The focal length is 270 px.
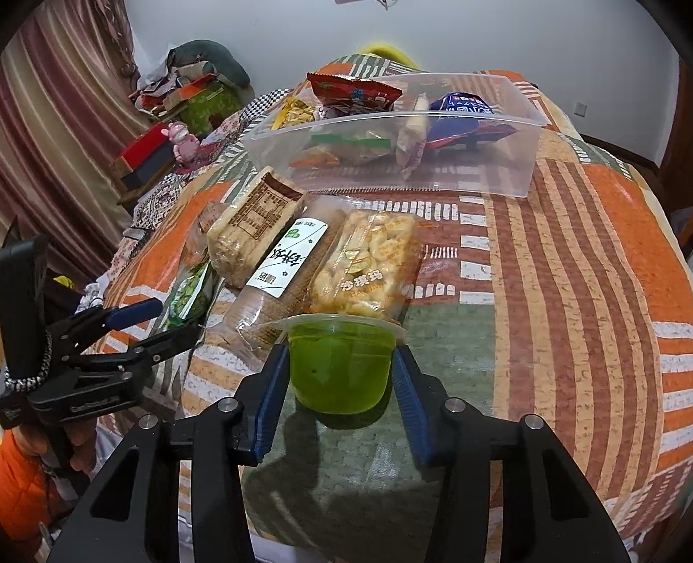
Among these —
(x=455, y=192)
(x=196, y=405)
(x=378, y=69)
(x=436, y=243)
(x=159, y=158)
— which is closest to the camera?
(x=196, y=405)

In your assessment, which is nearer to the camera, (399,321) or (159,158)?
(399,321)

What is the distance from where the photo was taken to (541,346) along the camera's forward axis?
110mm

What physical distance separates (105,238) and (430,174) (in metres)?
1.83

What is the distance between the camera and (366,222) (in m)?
0.16

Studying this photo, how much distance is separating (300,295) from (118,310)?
171 mm

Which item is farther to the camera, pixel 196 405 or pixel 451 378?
pixel 196 405

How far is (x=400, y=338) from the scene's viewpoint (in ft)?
0.40

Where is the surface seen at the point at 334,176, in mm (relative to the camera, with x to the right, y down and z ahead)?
(-11, -95, 236)

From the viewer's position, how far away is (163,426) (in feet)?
0.21

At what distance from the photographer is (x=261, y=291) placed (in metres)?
0.14

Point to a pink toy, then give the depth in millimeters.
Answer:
(184, 140), 897 millimeters

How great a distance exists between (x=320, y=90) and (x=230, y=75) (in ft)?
5.56

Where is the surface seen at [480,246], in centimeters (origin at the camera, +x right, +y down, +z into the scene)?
(8.9, -2.3, 16.6)

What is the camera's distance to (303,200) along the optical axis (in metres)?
0.19

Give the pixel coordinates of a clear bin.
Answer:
[391,114]

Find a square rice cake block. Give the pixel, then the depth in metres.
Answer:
(253, 227), 0.173 metres

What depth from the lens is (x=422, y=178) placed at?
0.21 m

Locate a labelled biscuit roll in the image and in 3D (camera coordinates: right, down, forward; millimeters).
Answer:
(284, 268), at (-35, -7, 152)

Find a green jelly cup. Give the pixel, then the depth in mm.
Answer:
[340, 370], 110 mm

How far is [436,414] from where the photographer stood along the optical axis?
7.4cm

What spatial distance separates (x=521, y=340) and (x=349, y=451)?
0.10m

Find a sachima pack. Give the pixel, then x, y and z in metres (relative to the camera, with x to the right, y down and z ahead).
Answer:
(369, 263), at (0.012, -0.009, 0.143)
